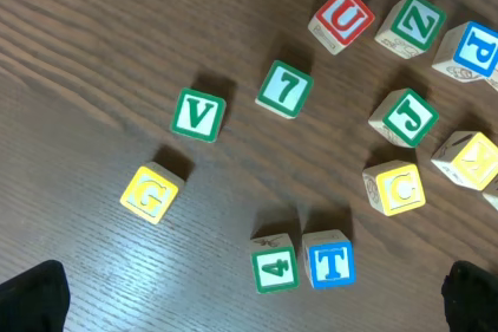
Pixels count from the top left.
Question: If the B-sided cube at <404, 118> were moved farther out on its current side of the gripper, which way would it go in the image, right or left?
Answer: Right.

Question: Once the picture is given a quarter turn to the right, is the B-sided cube at <404, 118> positioned higher or lower than the yellow cube at <154, 187>?
Answer: Lower.

Question: From the camera's own point of view, is the yellow cube at <154, 187> toward its right or left?
Answer: Left.

